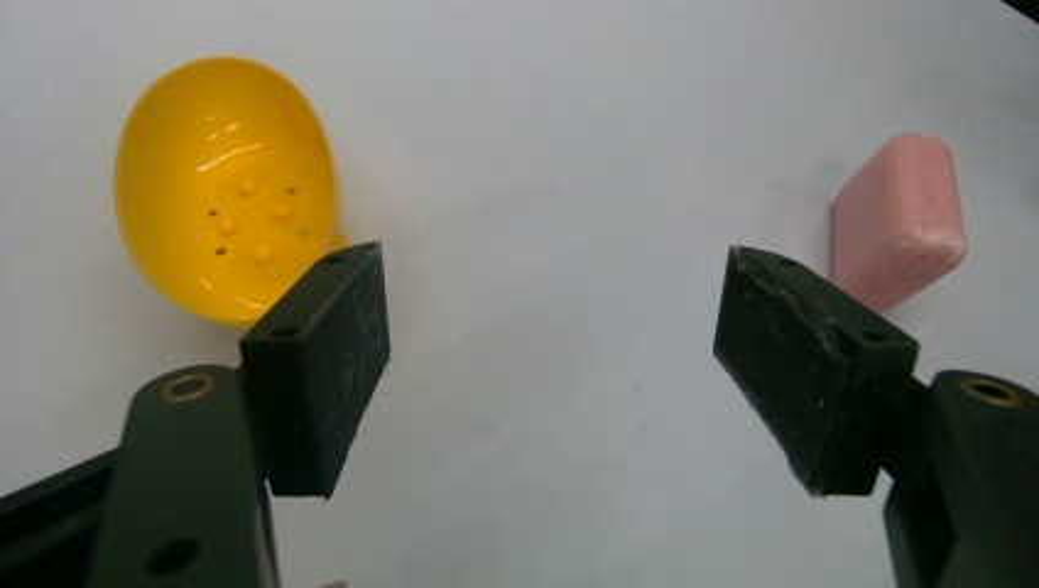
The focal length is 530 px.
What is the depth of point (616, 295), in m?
0.25
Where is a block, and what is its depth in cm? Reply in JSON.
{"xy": [900, 233], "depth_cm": 22.4}
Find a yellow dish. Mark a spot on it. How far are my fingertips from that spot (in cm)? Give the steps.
Where the fingertips would meet: at (543, 271), depth ≈ 10.8 cm
Yellow dish: at (226, 167), depth ≈ 22.3 cm
Forward = object depth - fingertip depth = 22.3 - 10.8 = 11.5 cm
Right of the fingertips ≈ -12.8 cm
Down from the fingertips ≈ -4.9 cm
Distance = √(forward² + right² + down²) = √(11.5² + (-12.8)² + (-4.9)²) = 17.9 cm
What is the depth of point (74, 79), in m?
0.28
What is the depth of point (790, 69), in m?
0.36
